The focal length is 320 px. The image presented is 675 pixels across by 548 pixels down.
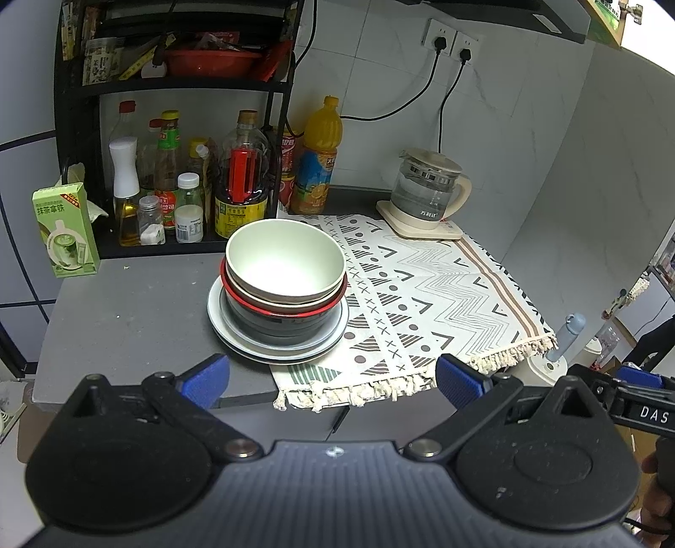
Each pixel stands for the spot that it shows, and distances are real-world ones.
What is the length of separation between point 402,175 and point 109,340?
0.680 meters

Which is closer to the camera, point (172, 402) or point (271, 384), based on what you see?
point (172, 402)

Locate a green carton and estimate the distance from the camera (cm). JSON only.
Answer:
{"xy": [65, 232], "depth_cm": 35.8}

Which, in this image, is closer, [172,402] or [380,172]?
[172,402]

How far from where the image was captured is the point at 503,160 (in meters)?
0.900

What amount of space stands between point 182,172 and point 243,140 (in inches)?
5.11

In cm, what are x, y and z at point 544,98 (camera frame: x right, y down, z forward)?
(71.6, -62.6, 76.0)

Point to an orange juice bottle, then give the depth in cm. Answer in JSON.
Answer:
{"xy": [316, 164], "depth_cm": 62.6}

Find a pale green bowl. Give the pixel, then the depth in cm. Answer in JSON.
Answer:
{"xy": [284, 263], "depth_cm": 44.2}

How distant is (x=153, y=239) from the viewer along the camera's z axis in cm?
48.7

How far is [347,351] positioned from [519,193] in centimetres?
102.3

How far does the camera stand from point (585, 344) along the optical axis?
3.031 ft

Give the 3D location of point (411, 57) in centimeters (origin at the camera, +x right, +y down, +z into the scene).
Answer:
(18.2, -52.7, 58.8)

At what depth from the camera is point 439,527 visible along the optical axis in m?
0.038

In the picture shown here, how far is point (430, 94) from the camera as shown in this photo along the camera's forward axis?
2.201 feet

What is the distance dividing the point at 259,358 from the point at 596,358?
1459mm

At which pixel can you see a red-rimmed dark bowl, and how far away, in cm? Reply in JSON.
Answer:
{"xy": [287, 322], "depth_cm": 35.5}

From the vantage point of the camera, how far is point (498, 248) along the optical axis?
1239 mm

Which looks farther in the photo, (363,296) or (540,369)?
(540,369)

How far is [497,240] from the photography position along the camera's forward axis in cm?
119.6

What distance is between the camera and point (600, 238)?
2.773 feet
